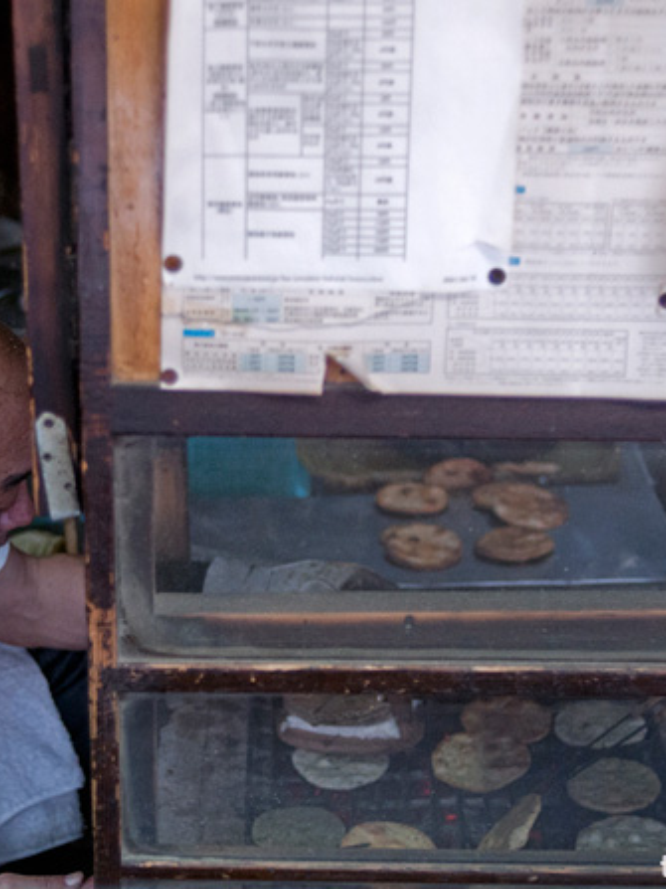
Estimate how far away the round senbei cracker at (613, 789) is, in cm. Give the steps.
Endpoints: (566, 785), (661, 785)
Physical size ≈ 9.7 cm
Size in pixels = 661 − 566 = 95 px
Focal length ≈ 1210 px
Depth = focal length × physical size ÷ size in pixels = 1210 × 9.7 ÷ 95 = 123.5 cm
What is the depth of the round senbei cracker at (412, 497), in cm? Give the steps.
Endpoints: (375, 497), (448, 501)
Physical size ≈ 7.2 cm
Size in pixels = √((448 − 375)² + (501 − 497)²) = 73 px
Depth = focal length × physical size ÷ size in pixels = 1210 × 7.2 ÷ 73 = 119.3 cm
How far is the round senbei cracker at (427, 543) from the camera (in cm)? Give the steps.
Endpoints: (382, 546), (462, 546)
Physical size ≈ 8.3 cm
Size in pixels = 462 − 382 = 80 px
Depth = focal length × physical size ÷ size in pixels = 1210 × 8.3 ÷ 80 = 125.5 cm
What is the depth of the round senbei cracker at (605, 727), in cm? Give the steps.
Endpoints: (553, 724), (646, 724)
Physical size ≈ 9.2 cm
Size in pixels = 646 − 553 = 93 px
Depth = focal length × physical size ÷ size in pixels = 1210 × 9.2 ÷ 93 = 119.7 cm
